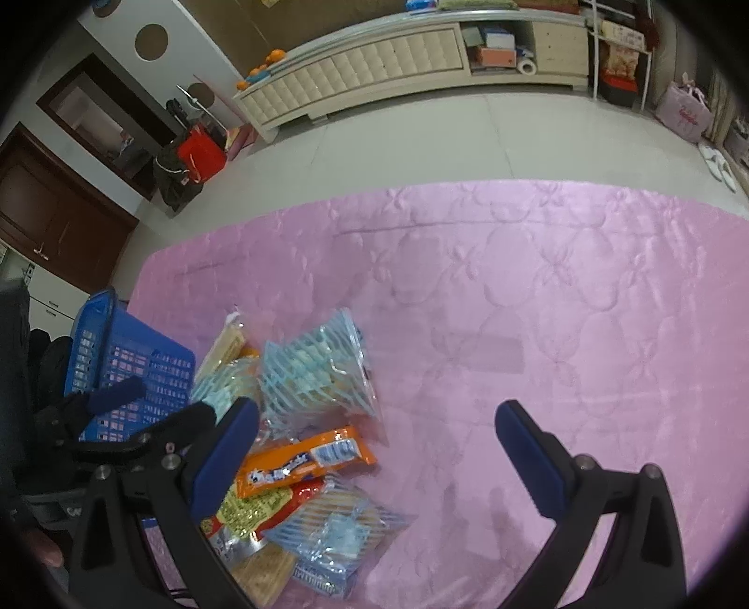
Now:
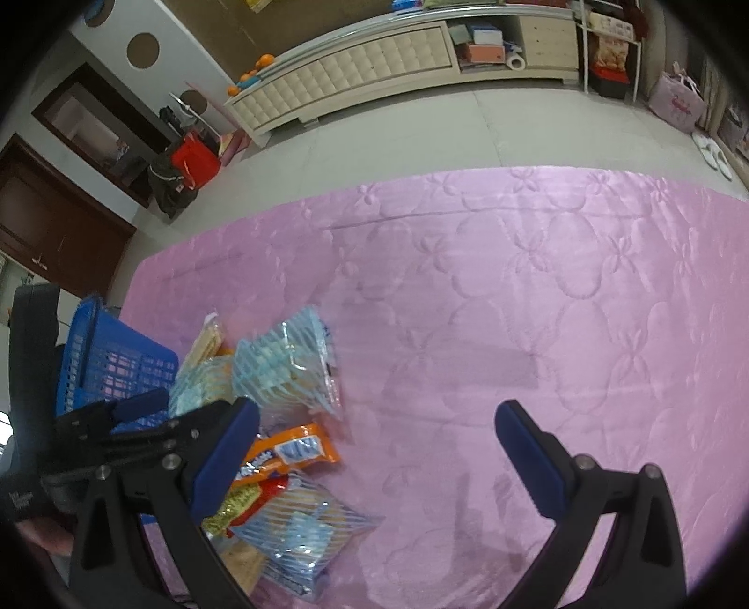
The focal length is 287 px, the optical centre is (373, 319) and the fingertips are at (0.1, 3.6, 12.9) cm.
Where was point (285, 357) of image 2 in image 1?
[325, 361]
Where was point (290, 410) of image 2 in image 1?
[323, 413]
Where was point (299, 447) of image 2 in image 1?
[336, 449]
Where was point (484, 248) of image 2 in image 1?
[512, 260]
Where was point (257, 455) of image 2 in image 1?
[292, 459]
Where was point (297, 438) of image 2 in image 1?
[334, 441]
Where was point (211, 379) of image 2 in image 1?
[239, 382]
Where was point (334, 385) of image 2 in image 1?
[370, 388]
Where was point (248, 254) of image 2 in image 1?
[271, 253]
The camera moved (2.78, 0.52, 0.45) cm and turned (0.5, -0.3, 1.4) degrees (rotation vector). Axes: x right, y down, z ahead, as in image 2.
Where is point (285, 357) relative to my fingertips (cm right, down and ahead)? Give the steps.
In image 1: (325, 361)
Lens distortion: small
Corrected for the turn = (325, 361) rotated by (-0.5, 0.3, -1.4) degrees = (328, 365)
Shift in x = 328 - 285 = 43 px
Pixels from centre = 328 - 373 = -45 px
Depth = (focal length * move right - pixels from centre * move ahead) / shift = (287 * 2.78 - (-45) * 0.45) / 43 = (797.86 - (-20.25)) / 43 = 818.11 / 43 = 19.0 cm
Right of the camera ≈ -6.0 cm
Down from the camera ≈ 2.6 cm
From the fingertips = (right, down, depth) - fingertips = (-6.0, 2.6, 19.0) - (0.1, 3.6, 12.9) = (-6.1, -1.0, 6.1) cm
Between the fingers? no
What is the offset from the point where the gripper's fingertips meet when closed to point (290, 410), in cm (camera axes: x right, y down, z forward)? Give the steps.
In image 1: (323, 413)
Lens distortion: too large to triangulate
Depth ≈ 19.7 cm
Right of the camera ≈ -6.1 cm
Down from the camera ≈ 6.6 cm
From the fingertips = (right, down, depth) - fingertips = (-6.1, 6.6, 19.7) - (0.1, 3.6, 12.9) = (-6.2, 3.0, 6.8) cm
Between the fingers? no
